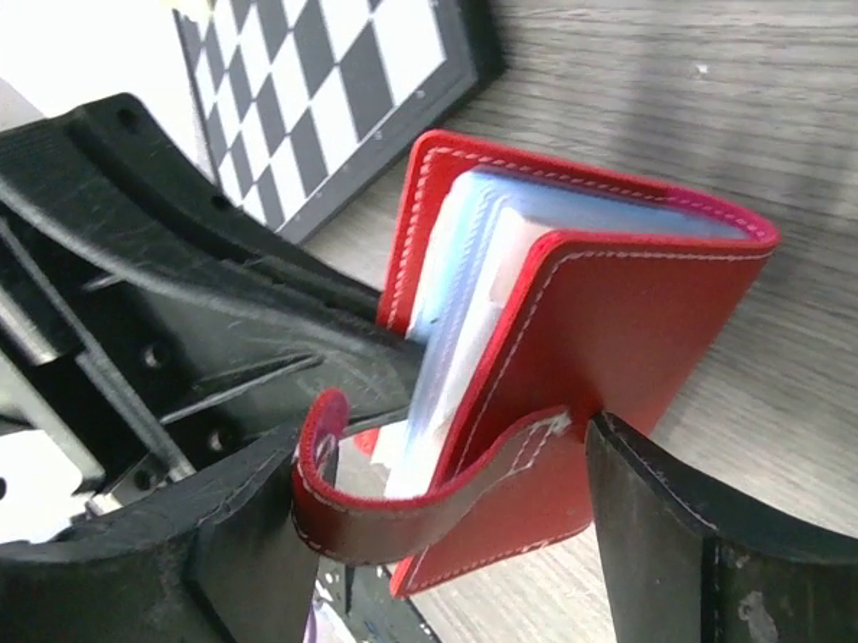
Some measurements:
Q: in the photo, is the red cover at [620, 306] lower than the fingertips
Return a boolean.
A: False
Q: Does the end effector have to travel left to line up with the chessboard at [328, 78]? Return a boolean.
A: True
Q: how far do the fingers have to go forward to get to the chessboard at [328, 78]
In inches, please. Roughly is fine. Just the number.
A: 7
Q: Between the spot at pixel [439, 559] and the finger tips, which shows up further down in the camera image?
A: The spot at pixel [439, 559]
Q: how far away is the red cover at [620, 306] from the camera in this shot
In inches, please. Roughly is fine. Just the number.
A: 5
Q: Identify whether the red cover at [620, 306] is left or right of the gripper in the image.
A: right
